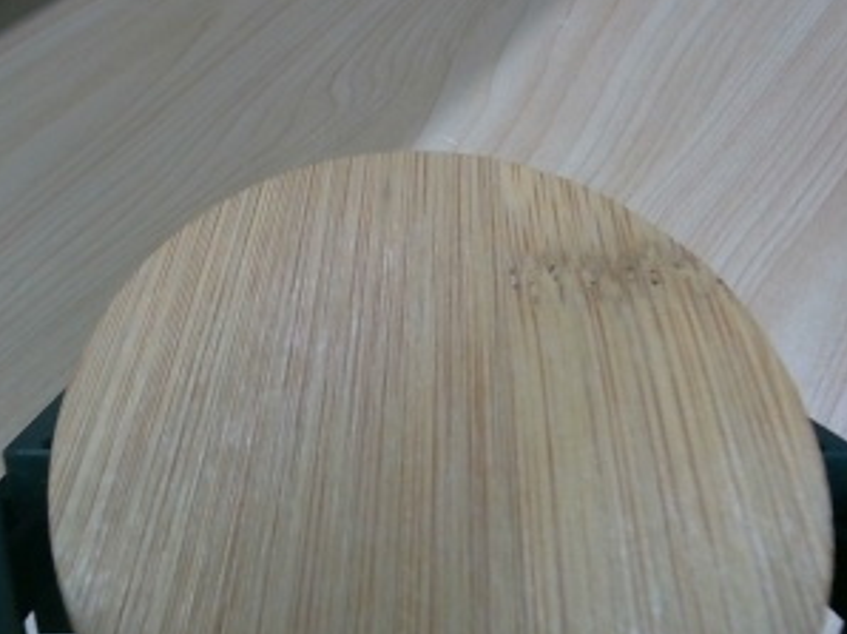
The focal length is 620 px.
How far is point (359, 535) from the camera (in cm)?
6.1
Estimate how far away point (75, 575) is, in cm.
6.1
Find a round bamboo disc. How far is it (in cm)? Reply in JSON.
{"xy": [436, 422], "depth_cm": 6.7}
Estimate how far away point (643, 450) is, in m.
0.064
